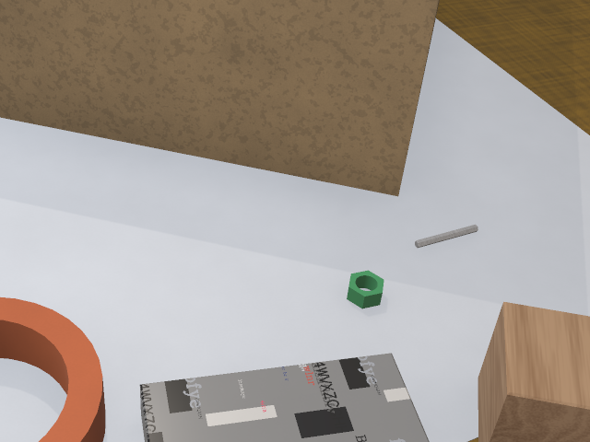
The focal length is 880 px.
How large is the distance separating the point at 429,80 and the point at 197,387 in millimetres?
316

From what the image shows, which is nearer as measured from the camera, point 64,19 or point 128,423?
point 128,423

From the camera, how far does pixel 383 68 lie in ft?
1.449

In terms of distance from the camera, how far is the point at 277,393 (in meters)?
0.349

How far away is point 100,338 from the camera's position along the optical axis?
39.0cm

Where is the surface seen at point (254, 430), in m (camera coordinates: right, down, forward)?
(-0.015, 0.079, 0.334)

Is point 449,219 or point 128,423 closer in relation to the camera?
point 128,423

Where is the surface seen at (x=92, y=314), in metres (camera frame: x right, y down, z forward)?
(-0.092, 0.043, 0.401)

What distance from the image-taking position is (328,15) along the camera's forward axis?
1.412 feet

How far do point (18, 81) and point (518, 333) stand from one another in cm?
31.0

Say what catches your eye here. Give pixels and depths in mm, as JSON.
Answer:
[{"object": "nut", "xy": [366, 283], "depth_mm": 427}, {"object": "cube", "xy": [558, 379], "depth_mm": 330}]

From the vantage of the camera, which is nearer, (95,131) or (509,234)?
(509,234)

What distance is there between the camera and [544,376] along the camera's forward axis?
33.0cm

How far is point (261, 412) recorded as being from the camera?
1.120ft

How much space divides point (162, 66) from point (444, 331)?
20.2 cm

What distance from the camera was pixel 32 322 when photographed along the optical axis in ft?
1.186

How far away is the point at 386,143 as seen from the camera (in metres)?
0.469

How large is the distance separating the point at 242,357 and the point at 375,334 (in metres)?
0.063
